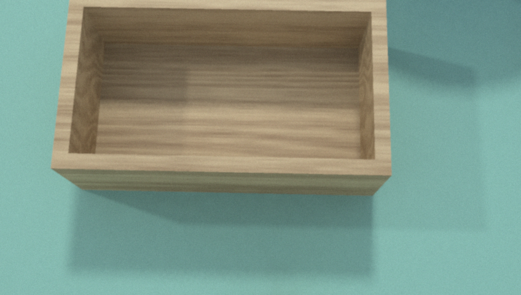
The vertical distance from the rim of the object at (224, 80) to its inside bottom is 36 millimetres.
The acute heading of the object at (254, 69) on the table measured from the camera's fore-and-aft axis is 88 deg.
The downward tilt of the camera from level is 75 deg.
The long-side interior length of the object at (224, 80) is 117 millimetres.
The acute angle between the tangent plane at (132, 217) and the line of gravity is 90 deg.
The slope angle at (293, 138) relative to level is 0 deg.
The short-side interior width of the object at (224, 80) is 61 millimetres.
